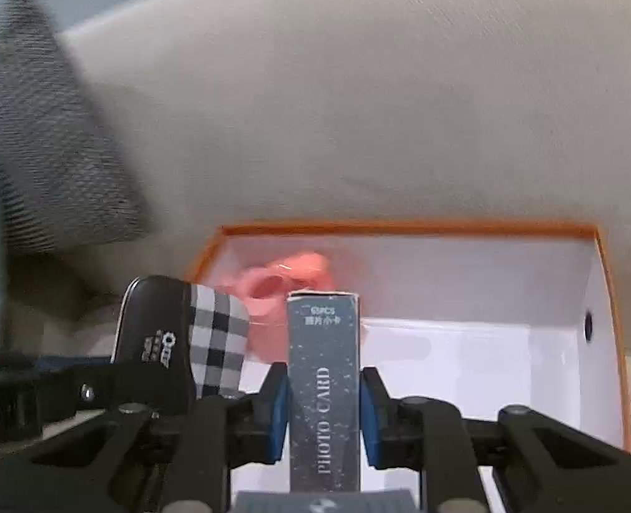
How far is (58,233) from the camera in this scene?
42.4 cm

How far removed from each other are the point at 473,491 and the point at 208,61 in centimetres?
35.1

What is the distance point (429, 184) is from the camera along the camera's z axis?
325 millimetres

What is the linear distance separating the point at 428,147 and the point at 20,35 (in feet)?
1.082

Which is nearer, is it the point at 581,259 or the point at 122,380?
the point at 122,380

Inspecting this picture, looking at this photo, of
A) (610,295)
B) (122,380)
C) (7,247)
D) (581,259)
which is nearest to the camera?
(122,380)

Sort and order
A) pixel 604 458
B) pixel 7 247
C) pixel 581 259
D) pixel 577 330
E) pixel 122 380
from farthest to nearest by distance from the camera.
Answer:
pixel 7 247
pixel 577 330
pixel 581 259
pixel 122 380
pixel 604 458

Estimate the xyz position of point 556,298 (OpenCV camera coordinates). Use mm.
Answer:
(183, 30, 329)

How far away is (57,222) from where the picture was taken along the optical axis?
0.413m

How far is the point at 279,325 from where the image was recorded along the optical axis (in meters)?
0.371

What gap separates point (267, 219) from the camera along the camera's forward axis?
0.395 metres

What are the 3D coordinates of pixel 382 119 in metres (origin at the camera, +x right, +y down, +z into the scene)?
(0.045, -0.093, 0.314)

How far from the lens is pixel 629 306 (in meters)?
0.319

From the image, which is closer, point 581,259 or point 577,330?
point 581,259

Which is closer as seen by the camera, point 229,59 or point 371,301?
point 229,59

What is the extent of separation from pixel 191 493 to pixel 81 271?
0.597 m

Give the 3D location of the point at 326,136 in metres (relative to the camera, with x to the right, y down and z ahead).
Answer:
(0.007, -0.086, 0.336)

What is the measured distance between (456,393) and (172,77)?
0.338 metres

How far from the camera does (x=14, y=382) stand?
11.9 centimetres

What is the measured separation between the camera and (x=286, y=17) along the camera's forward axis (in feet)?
0.999

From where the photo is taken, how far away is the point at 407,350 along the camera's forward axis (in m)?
0.383

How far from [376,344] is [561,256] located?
0.171 metres
